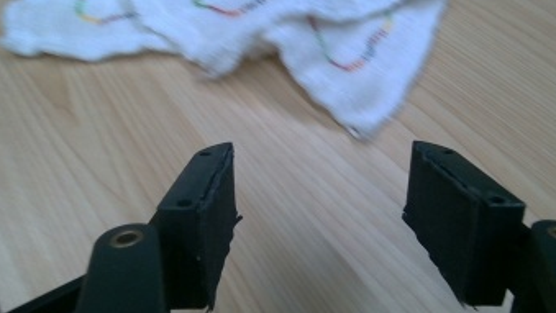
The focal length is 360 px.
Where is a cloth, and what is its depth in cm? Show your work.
Position in the image: (273, 2)
Edge pixels: (0, 42), (432, 42)
Size in the image = 432 − 0 = 432 px
True size ≈ 21.9 cm
Depth = focal length × true size / size in the image = 360 × 21.9 / 432 = 18.2 cm
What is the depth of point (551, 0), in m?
0.23
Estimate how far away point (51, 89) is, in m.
0.16
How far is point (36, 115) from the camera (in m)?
0.15
